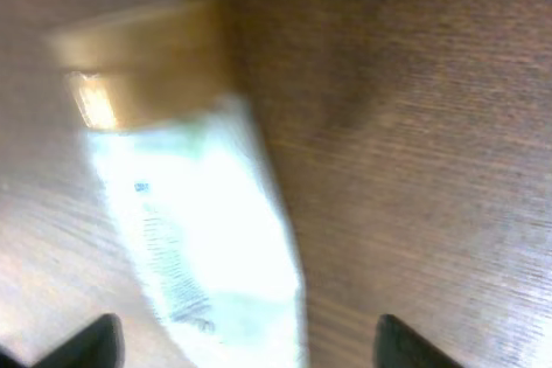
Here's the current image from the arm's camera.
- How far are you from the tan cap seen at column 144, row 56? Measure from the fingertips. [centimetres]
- Around 7.4 cm
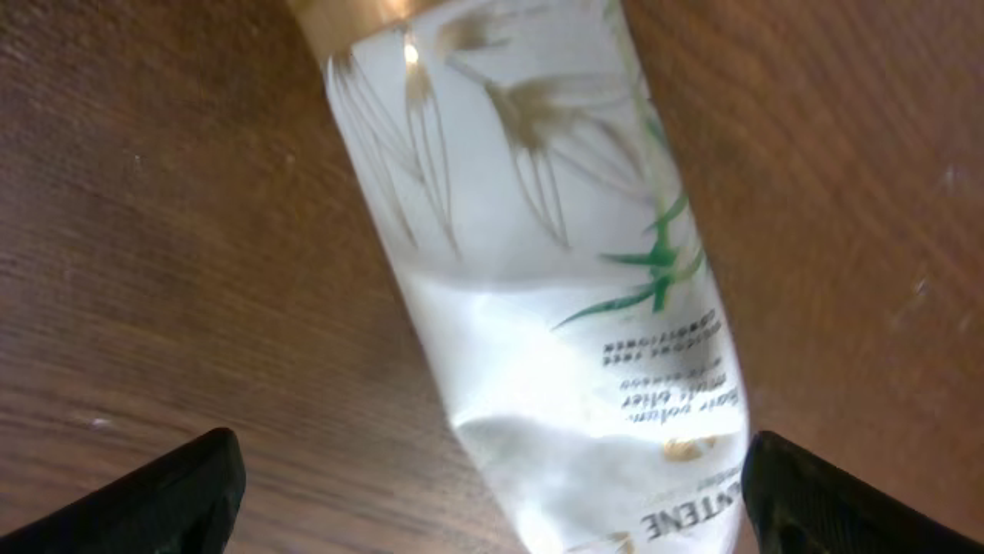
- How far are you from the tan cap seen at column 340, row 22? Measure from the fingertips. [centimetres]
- Around 9.3 cm
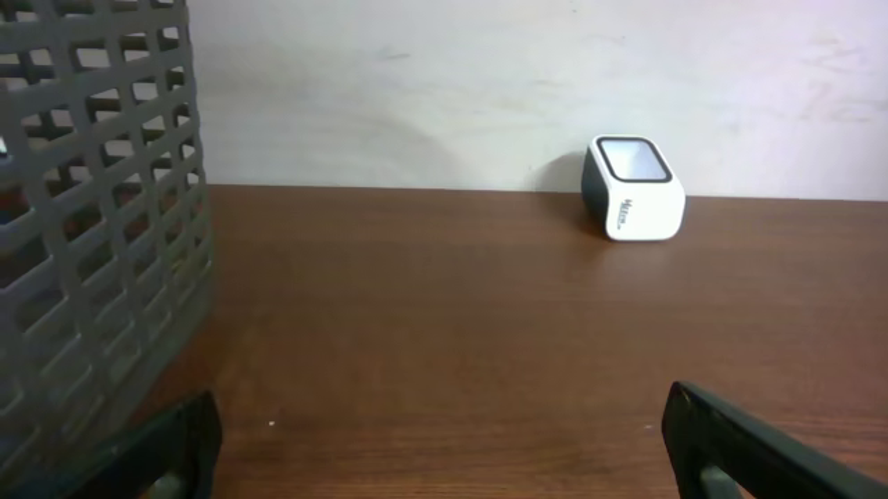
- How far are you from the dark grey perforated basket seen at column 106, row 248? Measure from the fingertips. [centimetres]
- Around 23.2 cm
